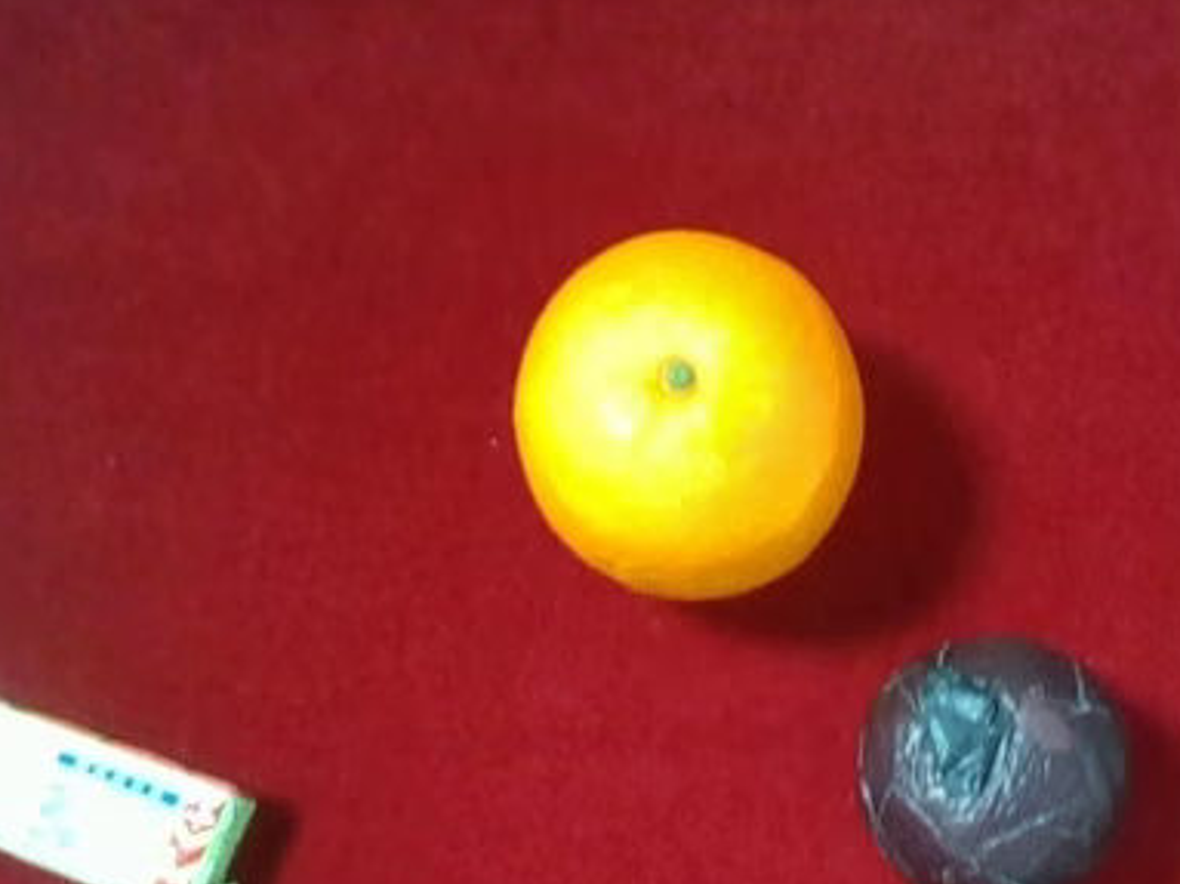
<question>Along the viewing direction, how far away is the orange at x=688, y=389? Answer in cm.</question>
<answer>approximately 37.0 centimetres</answer>
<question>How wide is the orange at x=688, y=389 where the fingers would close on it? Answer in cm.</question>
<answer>approximately 7.1 centimetres</answer>
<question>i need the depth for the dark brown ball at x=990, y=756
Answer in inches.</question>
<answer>approximately 14.9 inches</answer>
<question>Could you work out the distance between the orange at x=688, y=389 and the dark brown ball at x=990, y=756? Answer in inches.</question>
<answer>approximately 3.7 inches</answer>
